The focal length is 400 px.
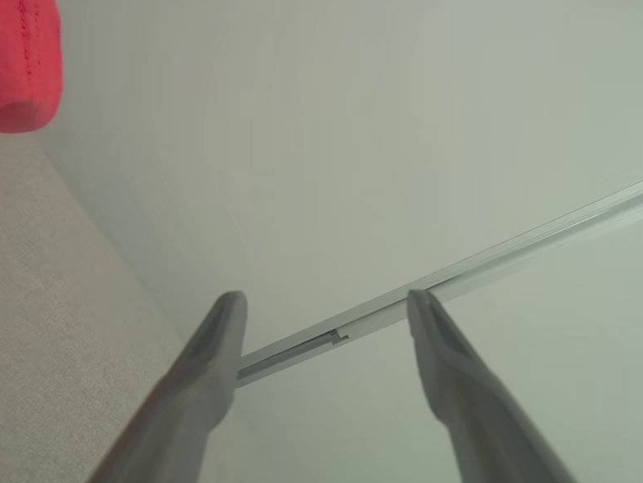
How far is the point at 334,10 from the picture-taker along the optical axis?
0.575 metres

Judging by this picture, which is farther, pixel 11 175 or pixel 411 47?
pixel 411 47

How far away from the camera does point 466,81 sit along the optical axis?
628mm

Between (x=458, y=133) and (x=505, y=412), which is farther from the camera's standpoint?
(x=458, y=133)

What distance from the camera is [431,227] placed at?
0.706 meters

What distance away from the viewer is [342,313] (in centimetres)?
75.1

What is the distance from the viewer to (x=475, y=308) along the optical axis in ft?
2.556

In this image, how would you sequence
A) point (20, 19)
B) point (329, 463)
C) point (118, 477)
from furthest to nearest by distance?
point (329, 463) → point (20, 19) → point (118, 477)

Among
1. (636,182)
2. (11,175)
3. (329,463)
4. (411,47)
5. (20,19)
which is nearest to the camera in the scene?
(20,19)

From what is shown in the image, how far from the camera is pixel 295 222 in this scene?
67.7 centimetres

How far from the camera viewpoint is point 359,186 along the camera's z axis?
66.7 cm

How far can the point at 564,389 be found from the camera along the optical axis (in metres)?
0.873

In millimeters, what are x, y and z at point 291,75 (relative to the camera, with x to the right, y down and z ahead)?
(-42, -236, 598)

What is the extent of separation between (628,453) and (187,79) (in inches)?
51.53

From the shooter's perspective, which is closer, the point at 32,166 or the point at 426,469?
the point at 32,166

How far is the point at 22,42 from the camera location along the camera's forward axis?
13.6 cm

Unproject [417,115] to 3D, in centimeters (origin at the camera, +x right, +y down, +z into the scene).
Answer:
(14.9, -19.3, 63.8)

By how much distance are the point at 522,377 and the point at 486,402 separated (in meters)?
0.921

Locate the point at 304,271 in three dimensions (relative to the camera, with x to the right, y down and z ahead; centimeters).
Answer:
(-3.0, 5.3, 71.0)

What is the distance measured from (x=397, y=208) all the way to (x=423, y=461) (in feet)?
2.051

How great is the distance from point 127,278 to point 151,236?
11.17 inches

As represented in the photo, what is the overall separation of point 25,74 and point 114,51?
497 millimetres

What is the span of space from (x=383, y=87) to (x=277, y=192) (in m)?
0.223
